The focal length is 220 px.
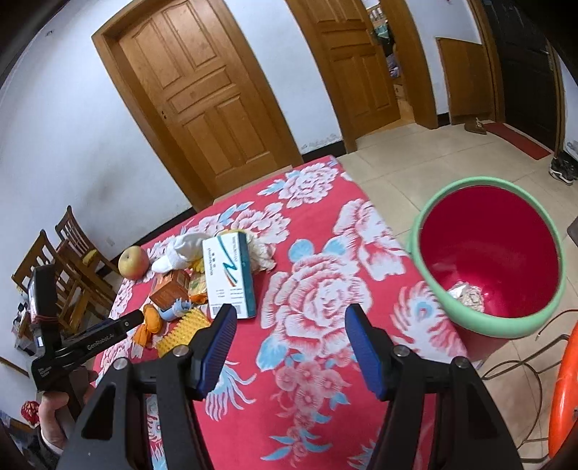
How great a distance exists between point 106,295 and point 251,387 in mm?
1835

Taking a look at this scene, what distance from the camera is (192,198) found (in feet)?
5.52

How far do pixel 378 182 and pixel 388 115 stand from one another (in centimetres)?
114.4

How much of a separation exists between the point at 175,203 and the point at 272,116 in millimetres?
1056

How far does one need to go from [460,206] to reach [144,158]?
190.1 centimetres

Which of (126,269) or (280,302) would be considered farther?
(126,269)

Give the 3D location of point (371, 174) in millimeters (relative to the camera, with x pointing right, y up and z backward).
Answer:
(528, 500, -1304)

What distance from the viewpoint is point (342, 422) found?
0.412 ft

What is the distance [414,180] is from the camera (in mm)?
1110

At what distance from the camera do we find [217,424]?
15.1cm

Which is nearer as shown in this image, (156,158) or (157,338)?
(157,338)

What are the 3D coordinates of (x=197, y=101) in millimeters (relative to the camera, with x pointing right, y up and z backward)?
(-721, 1166, -1328)

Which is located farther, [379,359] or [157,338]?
[157,338]

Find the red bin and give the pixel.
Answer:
(506,327)

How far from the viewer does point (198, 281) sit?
10.49 inches

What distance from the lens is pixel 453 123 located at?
4.594 ft

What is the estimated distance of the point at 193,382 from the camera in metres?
0.06

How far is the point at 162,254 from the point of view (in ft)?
1.38
